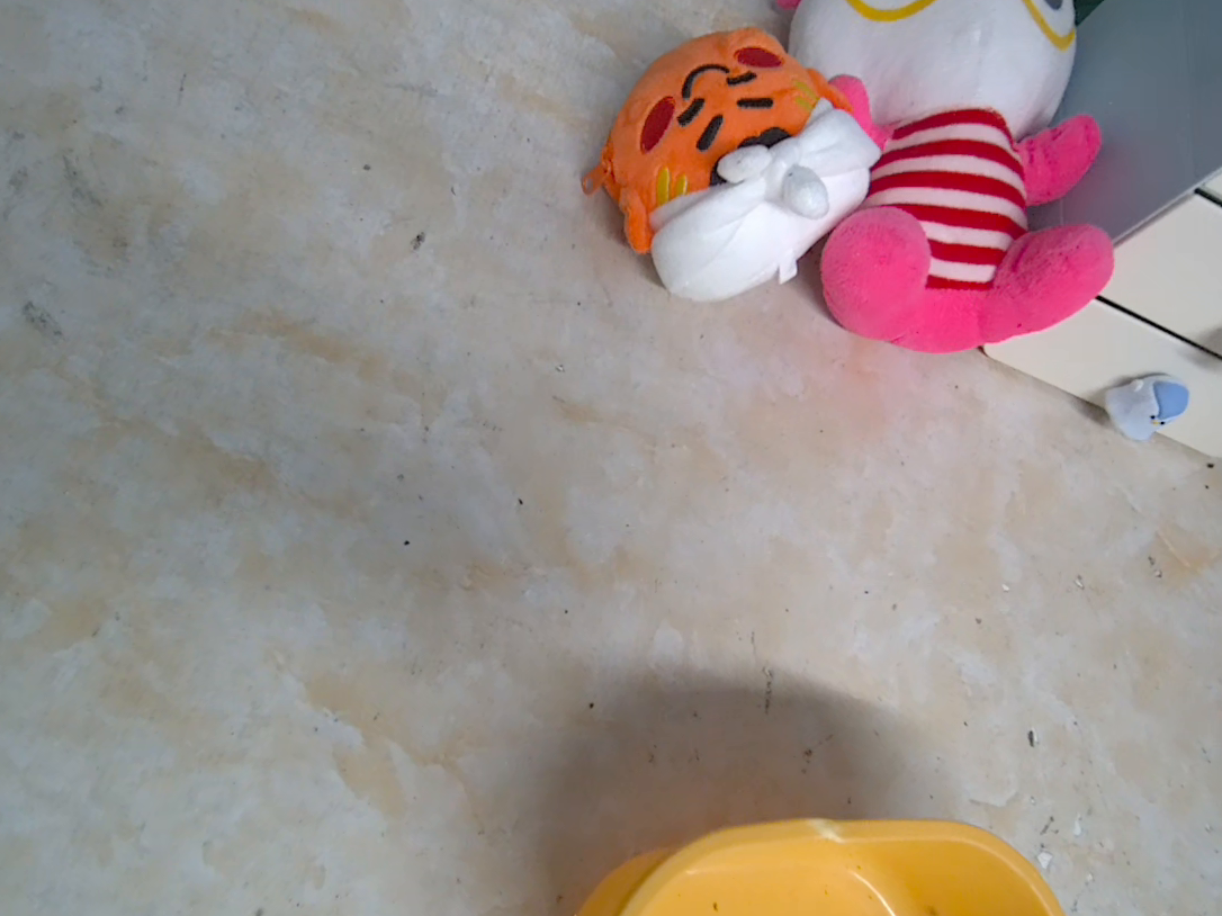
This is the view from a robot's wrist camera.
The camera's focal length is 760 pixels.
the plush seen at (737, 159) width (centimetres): 9
